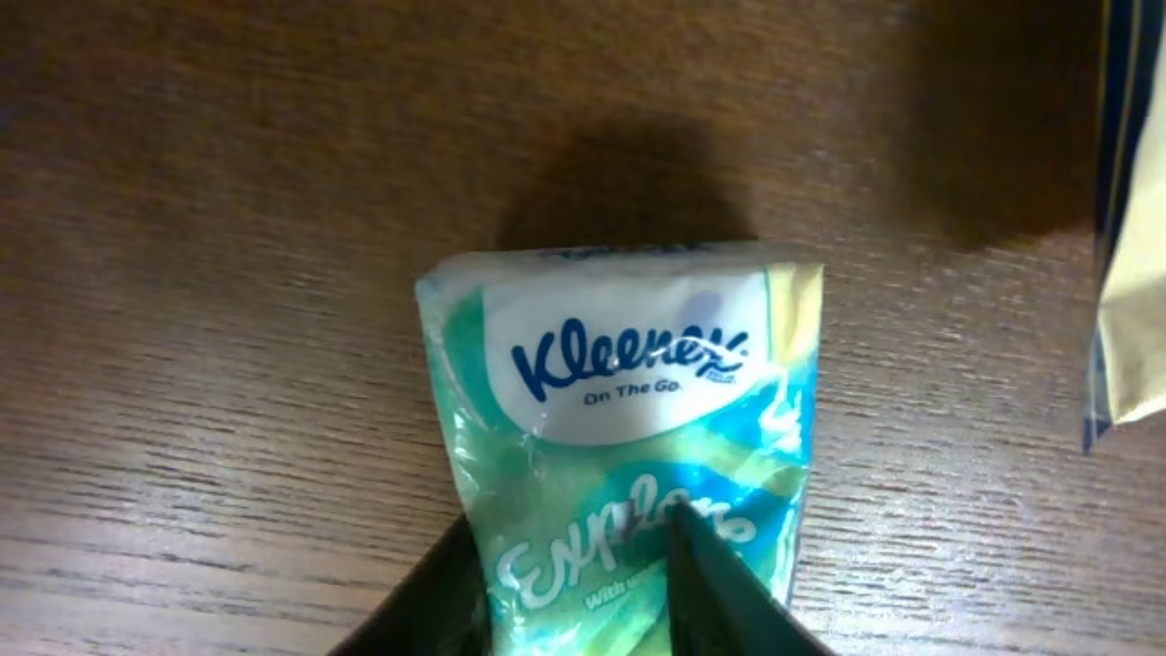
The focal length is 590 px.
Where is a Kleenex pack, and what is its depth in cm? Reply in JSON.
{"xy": [625, 361], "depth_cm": 7.7}
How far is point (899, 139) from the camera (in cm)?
9.3
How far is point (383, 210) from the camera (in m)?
0.098
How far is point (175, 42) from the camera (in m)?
0.091
